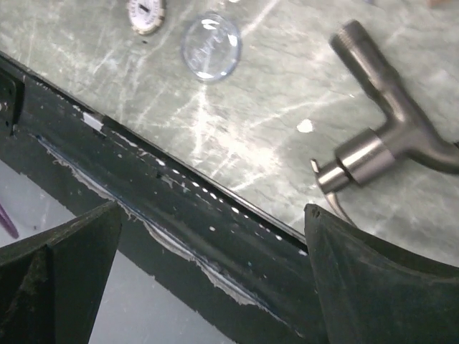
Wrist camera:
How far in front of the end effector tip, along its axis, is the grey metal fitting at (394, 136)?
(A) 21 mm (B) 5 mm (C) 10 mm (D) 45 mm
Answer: (D)
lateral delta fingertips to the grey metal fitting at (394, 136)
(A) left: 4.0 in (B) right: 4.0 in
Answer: (B)
